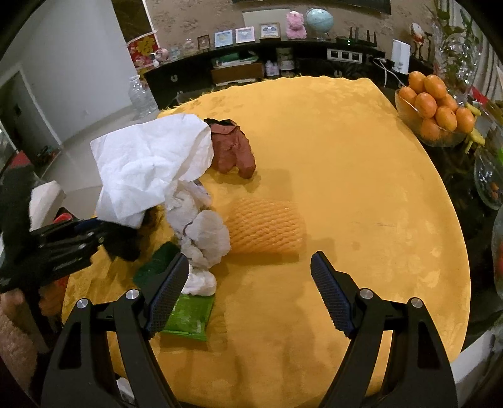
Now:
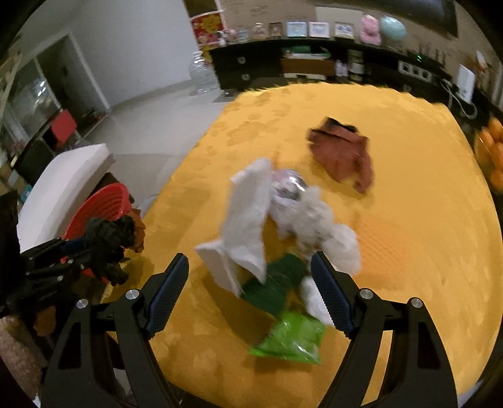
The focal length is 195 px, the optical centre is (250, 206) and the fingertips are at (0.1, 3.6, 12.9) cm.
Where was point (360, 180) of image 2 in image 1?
[240, 167]
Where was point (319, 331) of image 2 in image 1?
[202, 309]
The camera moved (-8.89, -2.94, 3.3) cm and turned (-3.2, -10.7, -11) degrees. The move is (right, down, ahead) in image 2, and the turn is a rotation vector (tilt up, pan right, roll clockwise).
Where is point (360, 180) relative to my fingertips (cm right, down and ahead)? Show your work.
Same point in image 1: (240, 167)
Lens distortion: too large to triangulate
Depth ≈ 20.3 cm
Right of the camera ≈ 13.1 cm
Down from the camera ≈ -3.0 cm
From the fingertips = (right, down, depth) - fingertips = (13.1, -3.0, 20.3) - (0.1, 3.6, 12.9) = (13.0, -6.6, 7.4) cm
Would the fingertips close on that exact spot? no
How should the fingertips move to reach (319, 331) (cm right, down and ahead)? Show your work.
Same point in image 1: (202, 309)
Lens distortion: too large to triangulate
Depth ≈ 13.4 cm
Right of the camera ≈ 5.9 cm
Down from the camera ≈ 10.8 cm
From the fingertips = (right, down, depth) - fingertips = (5.9, 10.8, 13.4) - (0.1, 3.6, 12.9) = (5.8, 7.2, 0.5) cm
Would the fingertips close on that exact spot? no
